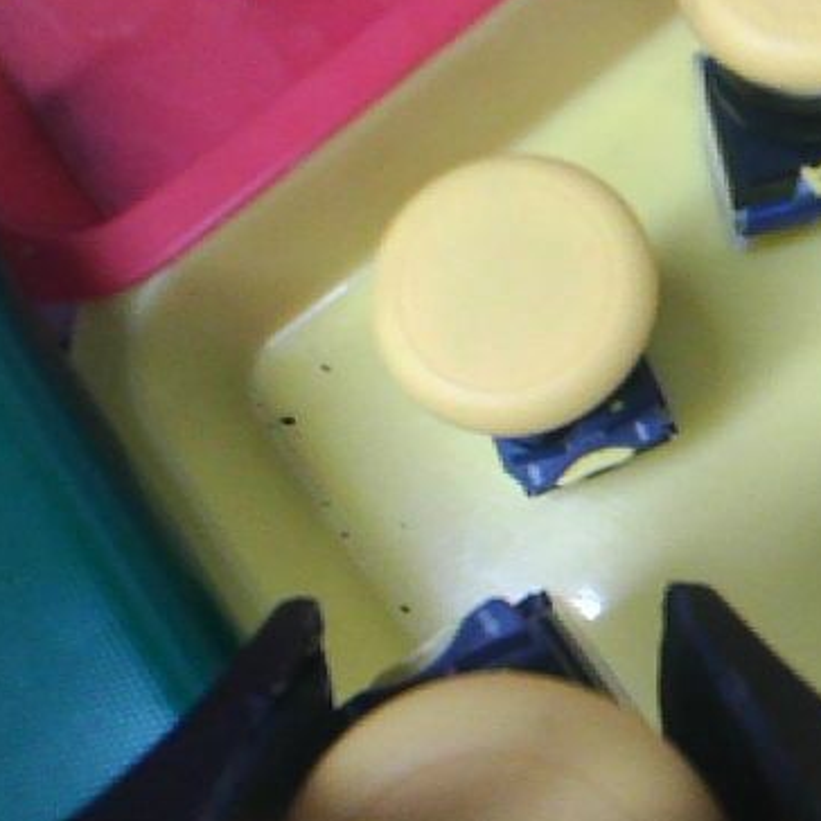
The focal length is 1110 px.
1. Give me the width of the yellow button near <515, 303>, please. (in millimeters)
Around 37mm, I'd say.
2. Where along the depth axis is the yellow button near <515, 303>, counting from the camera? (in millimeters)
That's 145mm.
